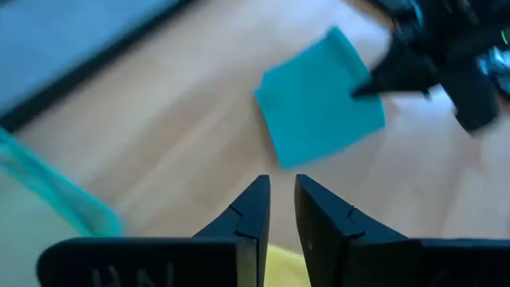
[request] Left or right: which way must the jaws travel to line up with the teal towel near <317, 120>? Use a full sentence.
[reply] To bring the tool in line with the teal towel near <317, 120>, nudge it right.
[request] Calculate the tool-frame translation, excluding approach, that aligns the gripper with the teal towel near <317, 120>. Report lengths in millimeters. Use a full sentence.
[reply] The sideways and vertical offset from the gripper's axis to the teal towel near <317, 120> is 68 millimeters to the right and 29 millimeters down.
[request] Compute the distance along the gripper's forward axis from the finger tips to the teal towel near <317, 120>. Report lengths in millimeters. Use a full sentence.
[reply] In the gripper's forward direction, the gap from the tips to the teal towel near <317, 120> measures 235 millimeters.
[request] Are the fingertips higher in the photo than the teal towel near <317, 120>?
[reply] No.
